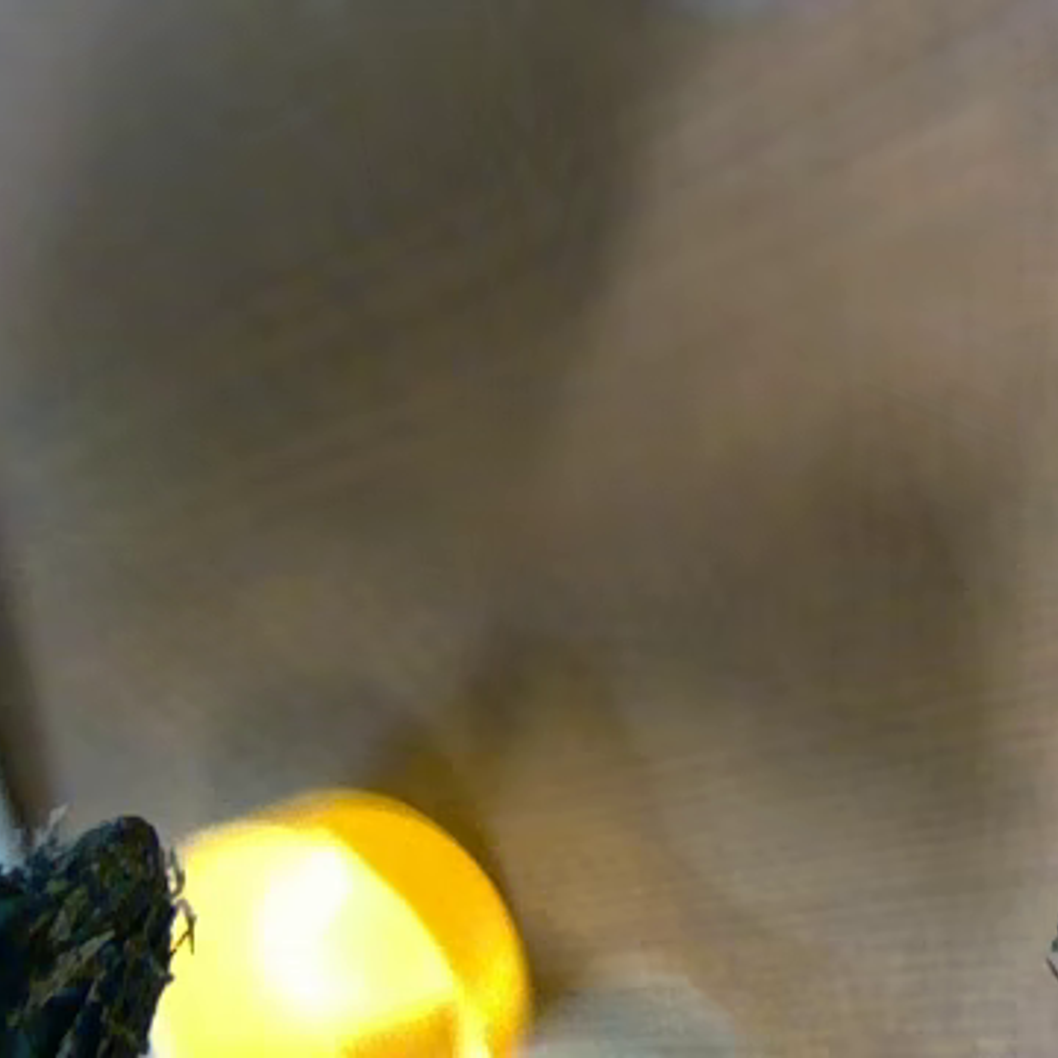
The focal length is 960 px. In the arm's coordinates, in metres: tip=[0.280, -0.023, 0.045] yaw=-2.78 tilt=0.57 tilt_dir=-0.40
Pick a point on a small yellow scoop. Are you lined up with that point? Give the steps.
Small yellow scoop: at (357, 959)
Where the gripper would land: (788, 743)
Error right in the picture ≈ -0.072 m
Error up in the picture ≈ -0.044 m
Picture right, in the arm's axes = (cos(yaw), sin(yaw)) = (cos(-2.78), sin(-2.78)) = (-0.935, -0.354)
Picture up, in the arm's axes = (-sin(yaw), cos(yaw)) = (0.354, -0.935)
Move = error right * picture right + error up * picture up = -0.072 * (-0.935, -0.354) + (-0.044) * (0.354, -0.935) = (0.052, 0.067) m
New position = tip + move = (0.280, -0.023) + (0.052, 0.067) = (0.332, 0.044) m
Length of the move = sqrt(0.052^2 + 0.067^2) = 0.085 m
Lined up (within 0.02 m)? 0.085 >= 0.02, so no
